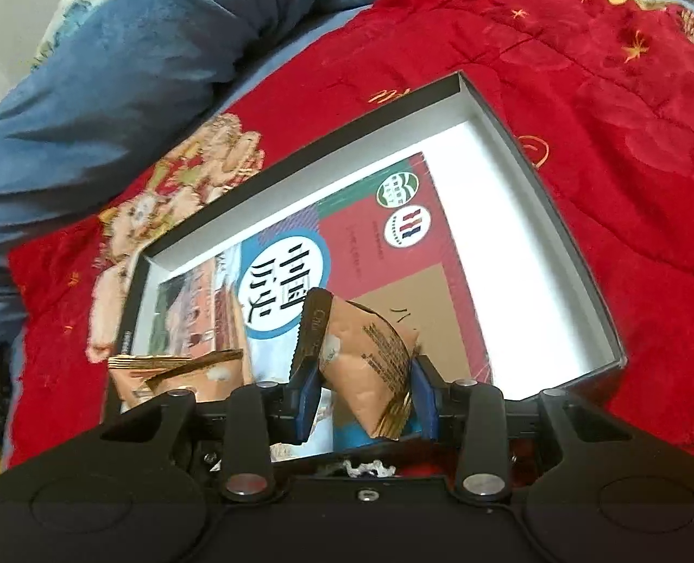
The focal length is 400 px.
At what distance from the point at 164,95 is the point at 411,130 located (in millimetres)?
466

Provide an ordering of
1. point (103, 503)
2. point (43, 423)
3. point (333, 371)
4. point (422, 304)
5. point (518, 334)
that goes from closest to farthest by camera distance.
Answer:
point (103, 503)
point (333, 371)
point (518, 334)
point (422, 304)
point (43, 423)

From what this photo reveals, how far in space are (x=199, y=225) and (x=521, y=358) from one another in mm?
276

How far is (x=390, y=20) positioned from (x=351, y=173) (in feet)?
1.014

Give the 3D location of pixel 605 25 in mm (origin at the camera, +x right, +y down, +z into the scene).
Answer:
(226, -227, 250)

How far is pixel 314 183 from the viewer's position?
299 millimetres

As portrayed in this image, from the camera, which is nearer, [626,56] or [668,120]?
[668,120]

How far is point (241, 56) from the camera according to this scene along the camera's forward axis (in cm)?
62.6

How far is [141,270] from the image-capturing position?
346mm

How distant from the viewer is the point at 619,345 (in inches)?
4.37

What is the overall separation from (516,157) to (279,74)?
44.3cm

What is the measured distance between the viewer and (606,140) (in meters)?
0.197

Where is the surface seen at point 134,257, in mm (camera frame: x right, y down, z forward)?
(-257, -27, 443)

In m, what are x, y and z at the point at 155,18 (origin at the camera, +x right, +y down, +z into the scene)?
(-0.292, -0.386, 0.459)

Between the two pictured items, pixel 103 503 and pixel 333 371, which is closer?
pixel 103 503

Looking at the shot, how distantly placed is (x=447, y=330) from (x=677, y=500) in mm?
151

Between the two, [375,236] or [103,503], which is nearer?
[103,503]

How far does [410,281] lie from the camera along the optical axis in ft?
0.712

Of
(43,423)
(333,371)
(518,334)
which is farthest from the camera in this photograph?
(43,423)

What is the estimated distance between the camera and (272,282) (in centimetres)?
27.6

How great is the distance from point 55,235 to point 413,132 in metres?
0.616

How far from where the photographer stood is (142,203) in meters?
0.519

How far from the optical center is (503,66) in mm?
281
